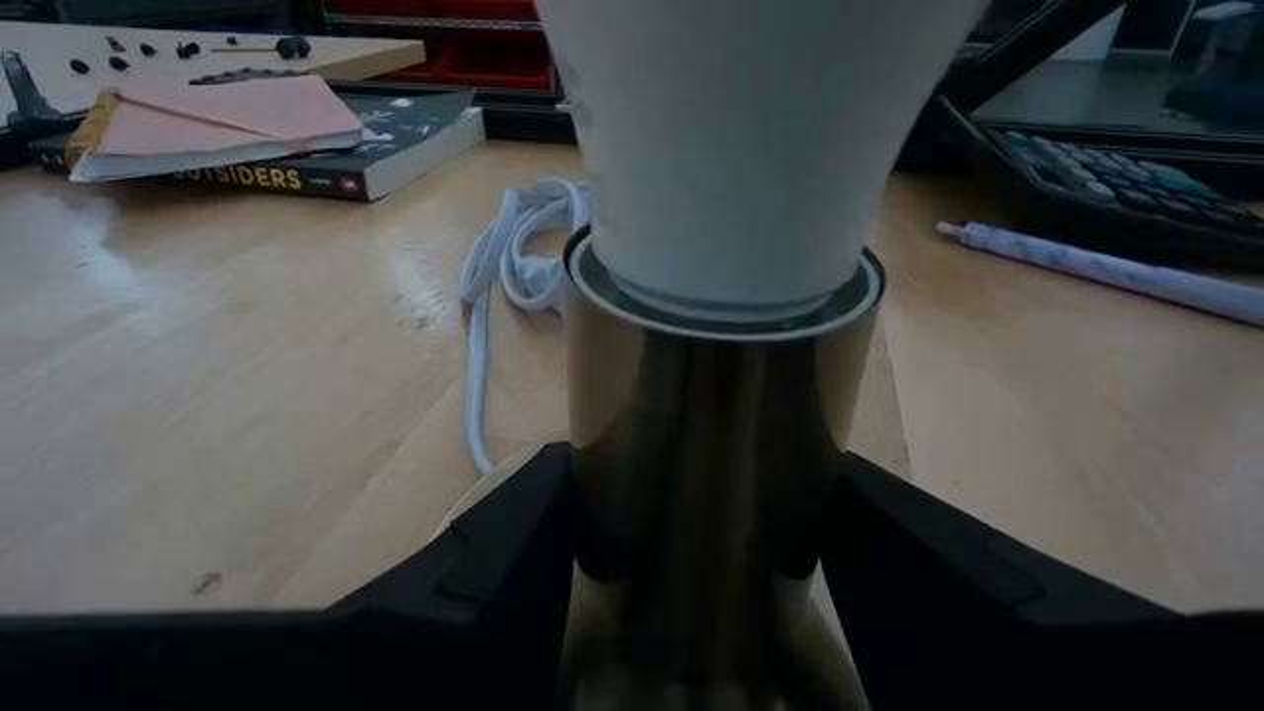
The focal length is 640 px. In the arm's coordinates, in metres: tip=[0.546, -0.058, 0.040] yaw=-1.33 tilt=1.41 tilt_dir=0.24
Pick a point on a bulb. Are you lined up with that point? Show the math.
Bulb: pixel (747, 99)
Where the gripper would land, going straight down: (678, 604)
Gap right in the image ≈ -0.003 m
Gap up in the image ≈ -0.024 m, ignoring height (the point only appears above the landing spot because of the viewpoint)
Image right, in the arm's axes = (cos(yaw), sin(yaw)) = (cos(-1.33), sin(-1.33)) = (0.238, -0.971)
Image up, in the arm's axes = (-sin(yaw), cos(yaw)) = (0.971, 0.238)
Move = gap right × image right + gap up × image up = -0.003 × (0.238, -0.971) + (-0.024) × (0.971, 0.238) = (-0.024, -0.003) m
Goal = tip + move = (0.546, -0.058) + (-0.024, -0.003) = (0.522, -0.061) m
Distance to move = √((-0.024)² + (-0.003)²) = 0.024 m
Lined up (within 0.02 m)? 0.024 ≥ 0.02, so no
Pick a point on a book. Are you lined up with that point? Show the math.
Book: pixel (160, 129)
Where the gripper would land, going straight down: (678, 604)
Gap right in the image ≈ -0.262 m
Gap up in the image ≈ 0.260 m
Image right, in the arm's axes = (cos(yaw), sin(yaw)) = (cos(-1.33), sin(-1.33)) = (0.238, -0.971)
Image up, in the arm's axes = (-sin(yaw), cos(yaw)) = (0.971, 0.238)
Move = gap right × image right + gap up × image up = -0.262 × (0.238, -0.971) + 0.260 × (0.971, 0.238) = (0.190, 0.316) m
Goal = tip + move = (0.546, -0.058) + (0.190, 0.316) = (0.736, 0.258) m
Distance to move = √(0.190² + 0.316²) = 0.369 m
Lined up (within 0.02 m)? 0.369 ≥ 0.02, so no
